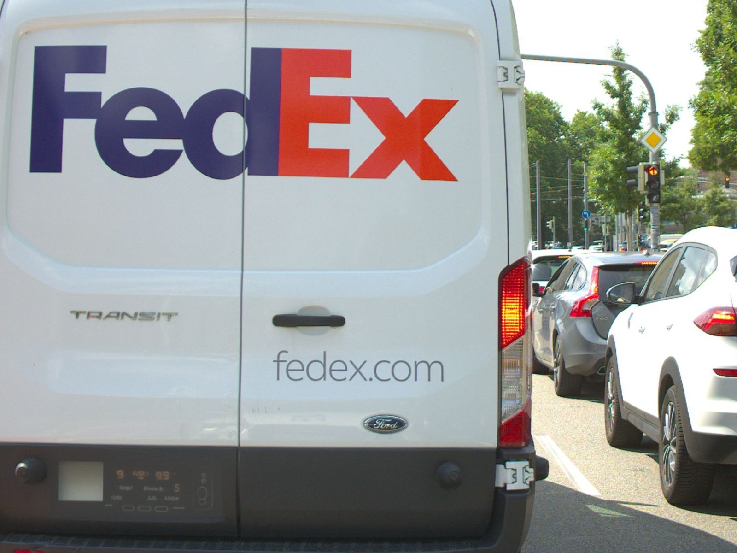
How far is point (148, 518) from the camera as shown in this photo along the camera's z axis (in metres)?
5.16

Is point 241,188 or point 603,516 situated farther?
point 603,516

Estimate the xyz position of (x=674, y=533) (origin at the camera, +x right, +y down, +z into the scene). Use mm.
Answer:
(1666, 1389, 8610)

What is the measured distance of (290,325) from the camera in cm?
514

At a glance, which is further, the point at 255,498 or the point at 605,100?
the point at 605,100

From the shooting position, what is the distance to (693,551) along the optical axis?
8.09 m

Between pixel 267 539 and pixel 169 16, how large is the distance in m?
1.73

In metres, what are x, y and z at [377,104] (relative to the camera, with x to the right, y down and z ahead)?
(0.03, -0.56, 5.21)

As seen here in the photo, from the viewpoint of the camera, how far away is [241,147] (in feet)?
17.2

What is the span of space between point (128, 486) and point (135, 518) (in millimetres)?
108

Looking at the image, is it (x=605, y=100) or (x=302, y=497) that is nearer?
(x=302, y=497)

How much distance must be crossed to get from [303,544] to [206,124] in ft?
4.59

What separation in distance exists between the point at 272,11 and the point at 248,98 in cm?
30

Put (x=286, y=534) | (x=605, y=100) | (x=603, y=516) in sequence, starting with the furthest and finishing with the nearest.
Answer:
(x=605, y=100) → (x=603, y=516) → (x=286, y=534)

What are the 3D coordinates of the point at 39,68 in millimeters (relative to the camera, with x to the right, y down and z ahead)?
(-1101, -692, 5277)

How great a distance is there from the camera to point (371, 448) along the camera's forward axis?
5.12 m

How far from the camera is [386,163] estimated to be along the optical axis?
17.1 feet

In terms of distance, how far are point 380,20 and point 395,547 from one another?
1.72 meters

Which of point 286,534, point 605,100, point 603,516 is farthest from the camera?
point 605,100

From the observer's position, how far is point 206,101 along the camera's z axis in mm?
5256

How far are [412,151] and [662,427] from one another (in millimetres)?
5528

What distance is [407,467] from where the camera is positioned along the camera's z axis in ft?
16.8

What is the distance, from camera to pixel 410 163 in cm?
523
